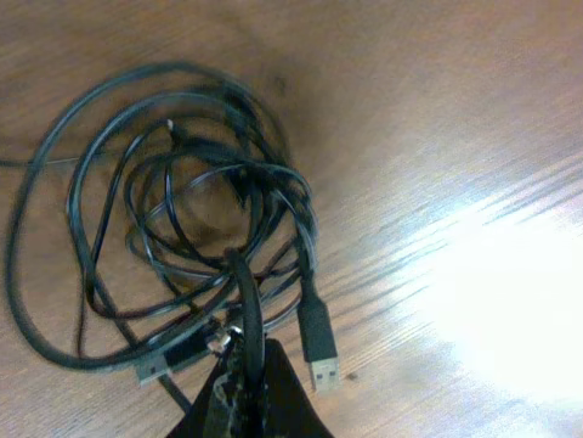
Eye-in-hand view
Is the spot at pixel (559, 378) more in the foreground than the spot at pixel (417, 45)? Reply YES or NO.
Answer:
NO.
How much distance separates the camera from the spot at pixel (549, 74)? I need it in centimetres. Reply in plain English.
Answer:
About 27.4 cm.
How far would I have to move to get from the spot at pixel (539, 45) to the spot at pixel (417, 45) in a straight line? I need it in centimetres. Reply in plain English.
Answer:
The distance is about 9.0 cm.
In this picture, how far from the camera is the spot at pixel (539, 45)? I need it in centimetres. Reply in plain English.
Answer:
The spot at pixel (539, 45) sits about 27.0 cm away.
